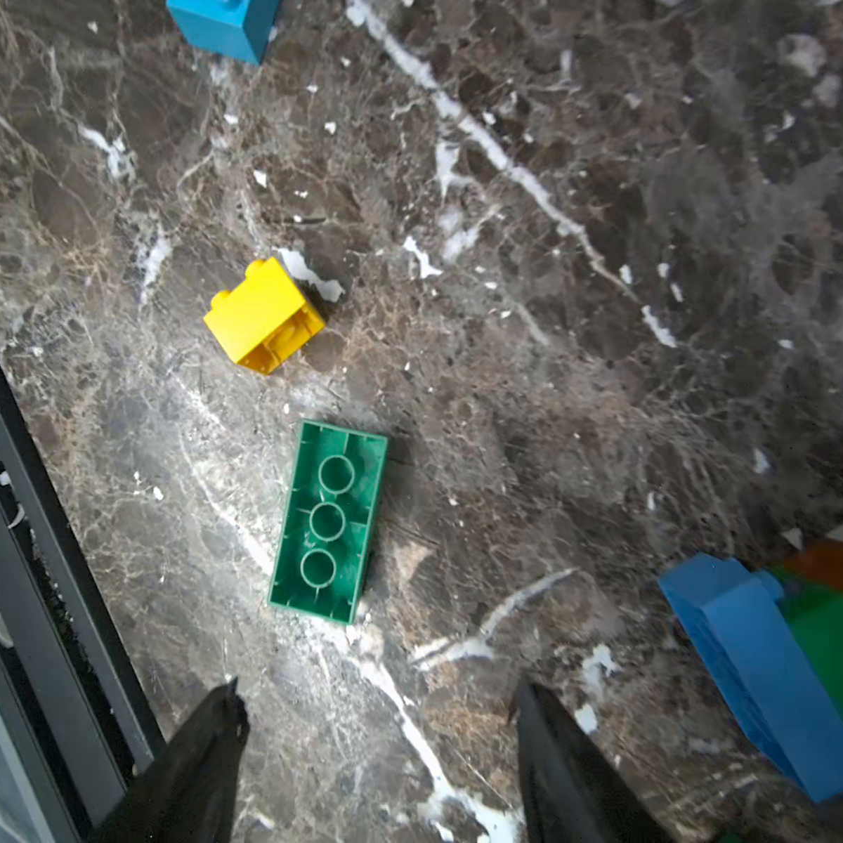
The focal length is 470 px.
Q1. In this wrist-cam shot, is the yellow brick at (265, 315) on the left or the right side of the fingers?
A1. left

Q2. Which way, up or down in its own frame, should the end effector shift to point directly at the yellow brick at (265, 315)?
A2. up

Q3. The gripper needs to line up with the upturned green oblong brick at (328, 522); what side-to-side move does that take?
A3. left: 0.018m

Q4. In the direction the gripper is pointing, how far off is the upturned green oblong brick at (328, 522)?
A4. 0.078m

